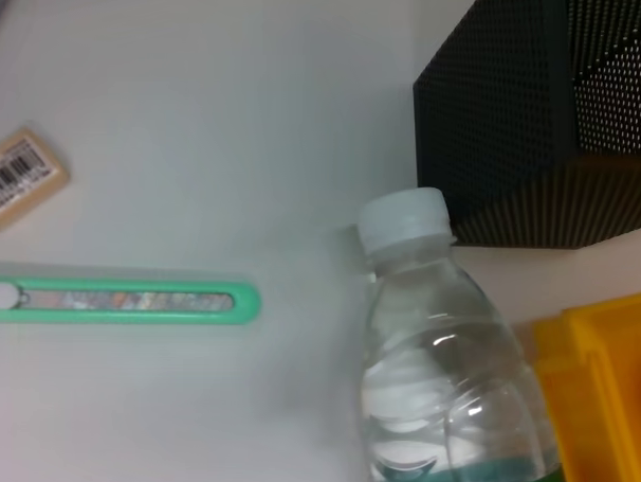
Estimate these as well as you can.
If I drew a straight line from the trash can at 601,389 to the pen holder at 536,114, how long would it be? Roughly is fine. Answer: 0.09 meters
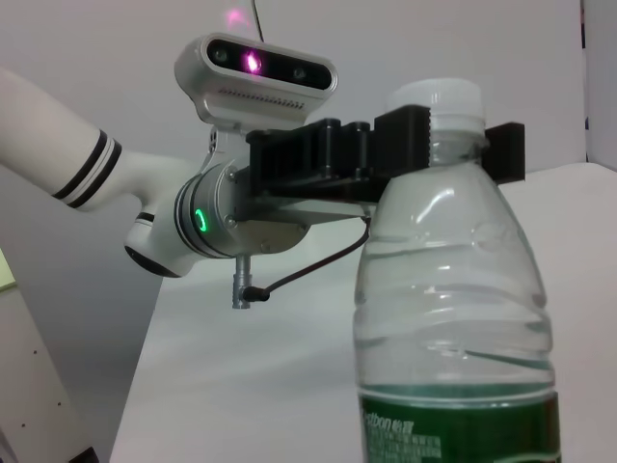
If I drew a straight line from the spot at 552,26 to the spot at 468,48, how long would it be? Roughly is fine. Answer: 0.11 meters
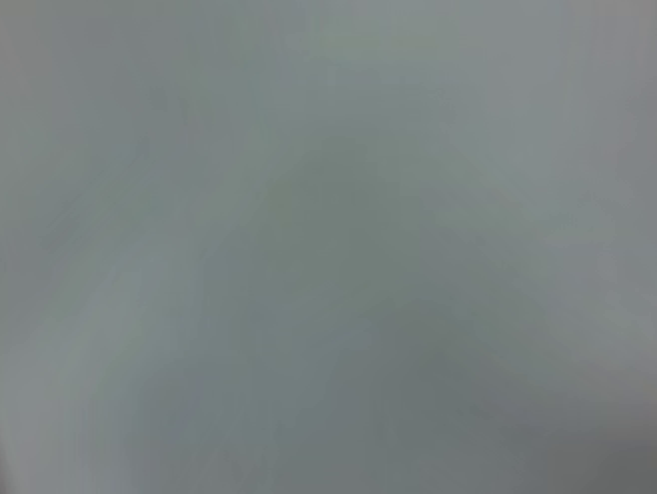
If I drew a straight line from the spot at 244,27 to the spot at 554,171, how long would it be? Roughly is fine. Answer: 0.05 meters
